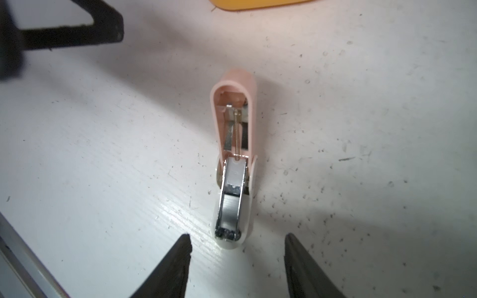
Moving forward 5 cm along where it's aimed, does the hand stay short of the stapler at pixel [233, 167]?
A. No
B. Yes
A. No
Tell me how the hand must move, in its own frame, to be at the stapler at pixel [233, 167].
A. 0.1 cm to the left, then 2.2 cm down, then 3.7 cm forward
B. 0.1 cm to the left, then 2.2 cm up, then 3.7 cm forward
B. 0.1 cm to the left, then 2.2 cm up, then 3.7 cm forward
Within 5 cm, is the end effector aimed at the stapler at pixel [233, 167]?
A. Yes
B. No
A. Yes
